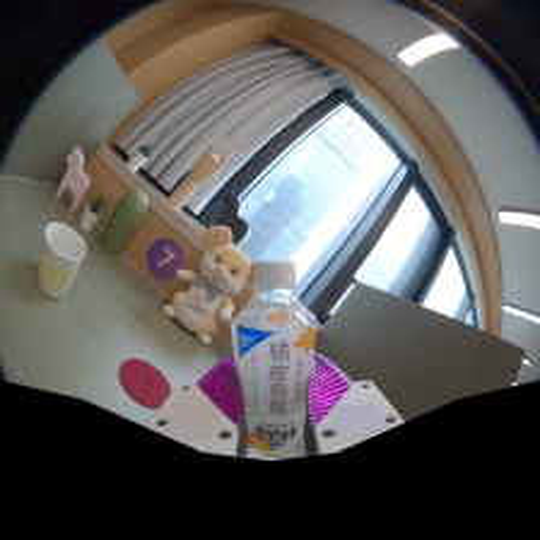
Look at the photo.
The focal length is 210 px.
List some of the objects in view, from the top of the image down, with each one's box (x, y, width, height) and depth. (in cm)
wooden hand model: [169, 137, 67, 73]; 60.3 cm
small potted plant: [128, 145, 24, 29]; 48.9 cm
green cactus: [101, 188, 48, 65]; 42.6 cm
black cat figurine: [215, 193, 33, 50]; 60.9 cm
plush toy: [164, 227, 87, 118]; 46.4 cm
purple round sign: [147, 239, 36, 41]; 53.3 cm
red round coaster: [118, 359, 53, 51]; 23.1 cm

